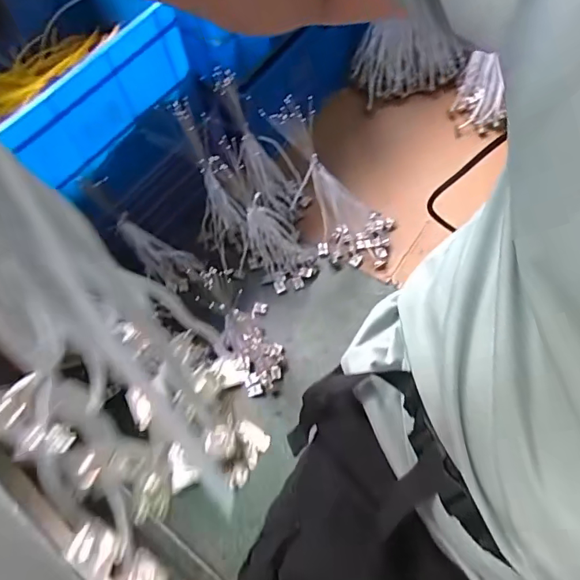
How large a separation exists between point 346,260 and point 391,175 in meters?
0.376

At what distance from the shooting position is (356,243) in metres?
1.316

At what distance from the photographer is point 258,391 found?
1.161 m

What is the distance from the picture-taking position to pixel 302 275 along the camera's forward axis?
129.2 centimetres

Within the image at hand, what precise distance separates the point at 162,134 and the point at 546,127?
0.960m

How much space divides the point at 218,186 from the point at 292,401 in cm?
56.7

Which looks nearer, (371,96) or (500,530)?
(500,530)

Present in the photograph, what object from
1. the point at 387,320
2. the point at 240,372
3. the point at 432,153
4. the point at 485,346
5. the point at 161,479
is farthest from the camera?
the point at 432,153

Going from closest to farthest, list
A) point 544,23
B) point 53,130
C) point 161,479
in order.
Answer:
point 544,23
point 161,479
point 53,130

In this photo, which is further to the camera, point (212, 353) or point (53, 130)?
point (212, 353)

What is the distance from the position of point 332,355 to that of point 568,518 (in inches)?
38.96

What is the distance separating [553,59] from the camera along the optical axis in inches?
6.43

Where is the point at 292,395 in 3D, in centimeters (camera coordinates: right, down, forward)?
(0.5, 26.5, 115.9)

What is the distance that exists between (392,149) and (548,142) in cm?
139.7

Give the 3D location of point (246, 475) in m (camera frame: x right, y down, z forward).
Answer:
(-0.033, 0.141, 0.351)

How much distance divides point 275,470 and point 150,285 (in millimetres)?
575

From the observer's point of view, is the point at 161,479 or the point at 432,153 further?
the point at 432,153

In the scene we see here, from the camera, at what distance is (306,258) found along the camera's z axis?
130.1 cm

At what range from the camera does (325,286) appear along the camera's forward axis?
4.212 ft

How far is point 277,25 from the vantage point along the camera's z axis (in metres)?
0.287

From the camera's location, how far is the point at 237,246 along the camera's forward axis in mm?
1383

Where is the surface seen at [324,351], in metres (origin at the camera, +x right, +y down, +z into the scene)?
(0.090, 0.162, 1.212)

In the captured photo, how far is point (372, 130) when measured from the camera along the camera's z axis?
149.0 centimetres
